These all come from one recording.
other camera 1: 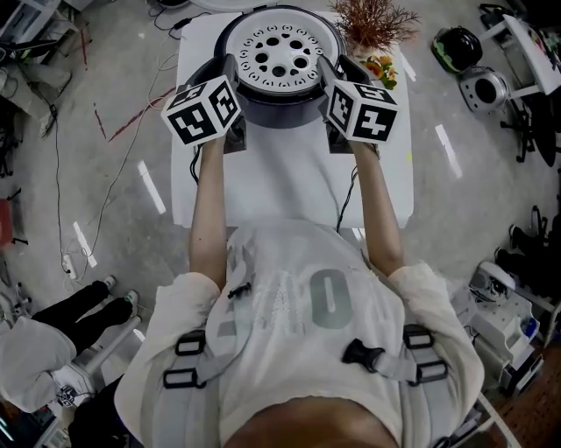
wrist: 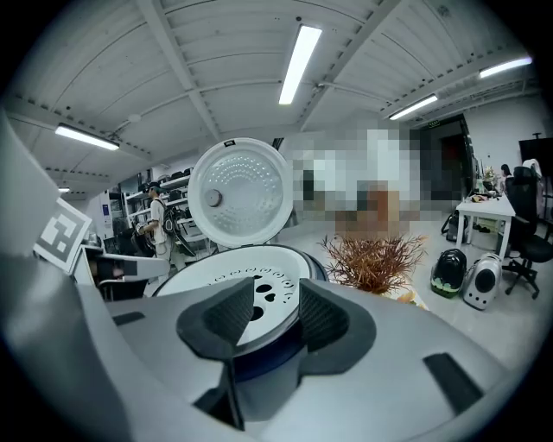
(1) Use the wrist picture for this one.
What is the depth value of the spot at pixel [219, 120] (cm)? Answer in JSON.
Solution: {"answer_cm": 219}
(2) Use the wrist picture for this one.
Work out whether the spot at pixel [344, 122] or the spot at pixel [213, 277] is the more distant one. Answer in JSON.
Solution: {"answer": "spot at pixel [344, 122]"}
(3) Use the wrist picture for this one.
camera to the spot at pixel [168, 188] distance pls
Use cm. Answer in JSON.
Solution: {"answer_cm": 244}
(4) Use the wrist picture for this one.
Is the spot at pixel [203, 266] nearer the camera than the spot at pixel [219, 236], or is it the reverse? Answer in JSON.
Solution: {"answer": "spot at pixel [203, 266]"}
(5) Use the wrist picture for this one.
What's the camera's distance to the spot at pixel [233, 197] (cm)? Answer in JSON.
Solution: {"answer_cm": 31}
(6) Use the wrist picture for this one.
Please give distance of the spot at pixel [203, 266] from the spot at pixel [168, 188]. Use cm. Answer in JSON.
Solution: {"answer_cm": 332}
